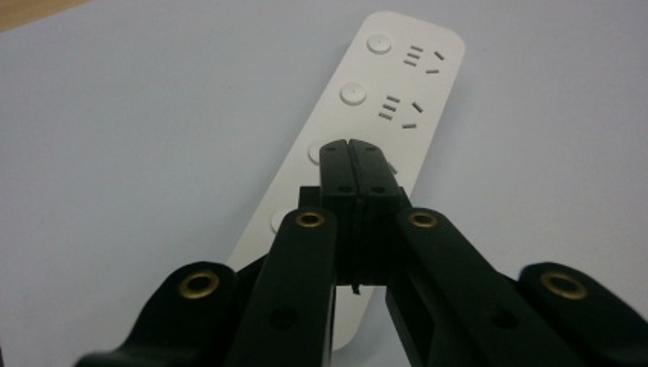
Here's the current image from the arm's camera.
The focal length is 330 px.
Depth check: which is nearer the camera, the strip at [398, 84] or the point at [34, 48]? strip at [398, 84]
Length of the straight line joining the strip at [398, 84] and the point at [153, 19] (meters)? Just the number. 0.207
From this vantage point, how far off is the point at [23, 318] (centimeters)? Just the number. 17.9
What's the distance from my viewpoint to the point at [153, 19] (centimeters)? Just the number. 26.5
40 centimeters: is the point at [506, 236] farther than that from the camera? no
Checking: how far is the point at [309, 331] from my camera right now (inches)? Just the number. 1.9
